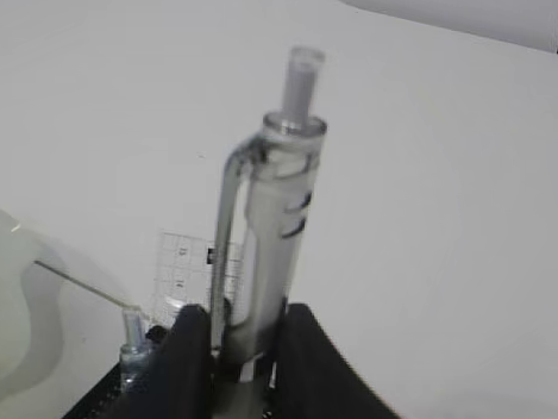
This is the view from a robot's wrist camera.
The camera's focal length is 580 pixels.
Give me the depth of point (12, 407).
28.1 centimeters
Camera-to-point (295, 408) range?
9.2 centimeters
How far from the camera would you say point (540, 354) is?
33.9 centimeters
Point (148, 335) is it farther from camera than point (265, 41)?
no
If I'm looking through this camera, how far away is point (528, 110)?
58.1 centimeters
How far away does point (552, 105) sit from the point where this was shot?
59.2 centimeters
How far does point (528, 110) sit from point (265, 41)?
29.0 centimeters
